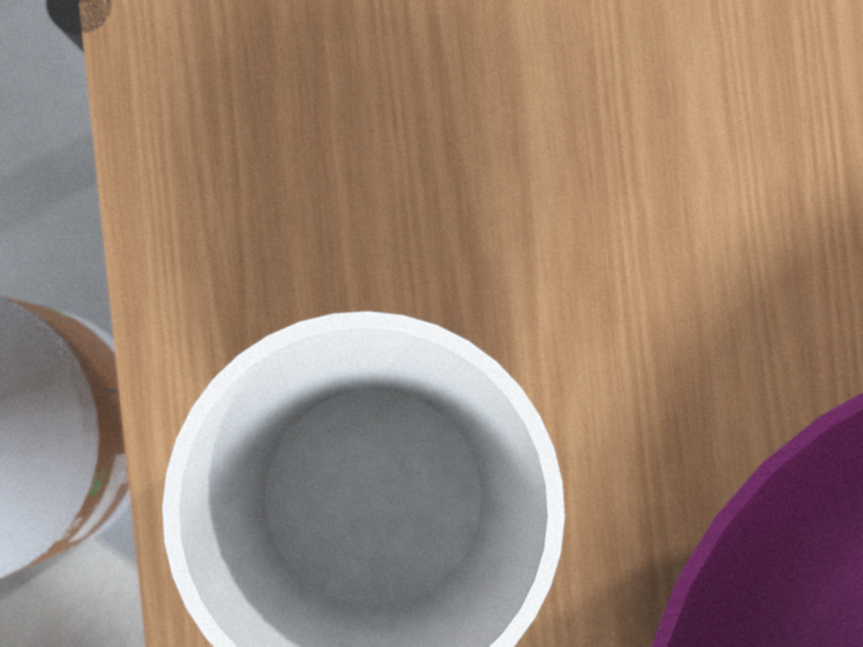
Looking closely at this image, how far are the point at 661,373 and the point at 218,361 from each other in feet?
0.318

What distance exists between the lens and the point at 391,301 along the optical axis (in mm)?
654

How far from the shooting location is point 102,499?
0.805 metres

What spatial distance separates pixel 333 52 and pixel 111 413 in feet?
0.570

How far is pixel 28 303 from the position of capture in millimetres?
805

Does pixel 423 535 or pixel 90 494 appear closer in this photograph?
pixel 423 535

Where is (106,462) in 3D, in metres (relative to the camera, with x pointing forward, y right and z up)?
(0.783, -0.085, -0.036)

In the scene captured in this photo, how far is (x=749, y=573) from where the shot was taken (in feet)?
2.066

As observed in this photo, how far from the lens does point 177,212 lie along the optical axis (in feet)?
2.148

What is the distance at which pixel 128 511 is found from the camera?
35.79 inches

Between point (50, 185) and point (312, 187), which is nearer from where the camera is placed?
point (312, 187)

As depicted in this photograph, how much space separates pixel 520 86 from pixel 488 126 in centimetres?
1.1

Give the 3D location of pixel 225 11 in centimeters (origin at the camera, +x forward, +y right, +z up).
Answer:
(65.6, -4.5, 6.8)

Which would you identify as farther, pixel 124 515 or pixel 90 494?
pixel 124 515

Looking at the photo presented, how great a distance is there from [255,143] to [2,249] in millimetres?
273

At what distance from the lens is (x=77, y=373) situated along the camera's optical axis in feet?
2.442

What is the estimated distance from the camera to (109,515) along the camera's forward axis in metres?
0.863
